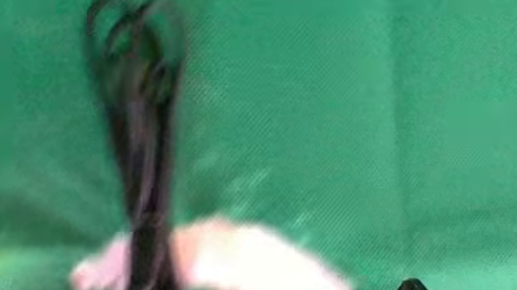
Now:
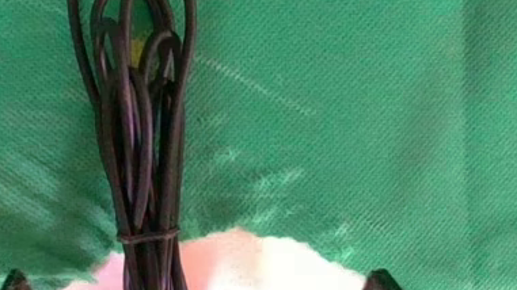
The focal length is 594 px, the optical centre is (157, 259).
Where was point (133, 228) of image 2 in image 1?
[133, 219]
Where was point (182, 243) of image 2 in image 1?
[173, 230]
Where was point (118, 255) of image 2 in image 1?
[121, 239]
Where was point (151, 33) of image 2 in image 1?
[151, 62]
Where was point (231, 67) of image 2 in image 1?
[211, 89]
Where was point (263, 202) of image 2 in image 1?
[237, 197]
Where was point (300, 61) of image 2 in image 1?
[265, 86]
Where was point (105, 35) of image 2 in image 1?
[113, 63]
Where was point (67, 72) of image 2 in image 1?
[82, 92]
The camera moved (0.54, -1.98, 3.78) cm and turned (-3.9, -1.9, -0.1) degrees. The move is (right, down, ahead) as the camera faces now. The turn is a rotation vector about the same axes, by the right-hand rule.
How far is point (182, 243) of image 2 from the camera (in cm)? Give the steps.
In image 1: (173, 230)
Lens distortion: small
Without the rotation = (173, 230) rotated by (3.9, 1.9, 0.1) degrees = (193, 189)
Shift in y = 189 - 243 = -54 px
Pixels from centre = 189 - 259 = -70 px
Depth = (focal length * move down - pixels from centre * move ahead) / shift = (594 * (-1.98) - (-70) * 3.78) / (-54) = (-1176.12 - (-264.6)) / (-54) = -911.52 / (-54) = 16.9 cm
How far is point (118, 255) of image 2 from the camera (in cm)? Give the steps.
In image 1: (121, 239)
Lens distortion: small
Without the rotation = (121, 239) rotated by (3.9, 1.9, 0.1) degrees = (141, 198)
Shift in y = 198 - 255 = -57 px
Pixels from centre = 198 - 259 = -61 px
Depth = (focal length * move down - pixels from centre * move ahead) / shift = (594 * (-1.98) - (-61) * 3.78) / (-57) = (-1176.12 - (-230.58)) / (-57) = -945.54 / (-57) = 16.6 cm
